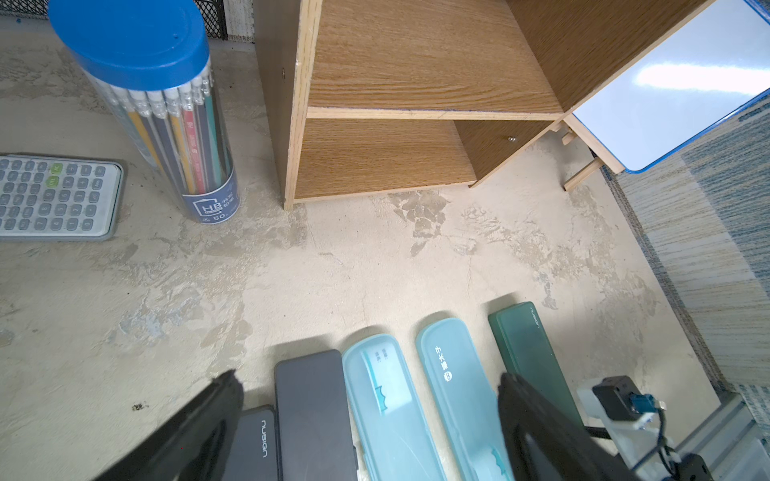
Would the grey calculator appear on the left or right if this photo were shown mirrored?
Right.
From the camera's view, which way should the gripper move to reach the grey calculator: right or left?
Left.
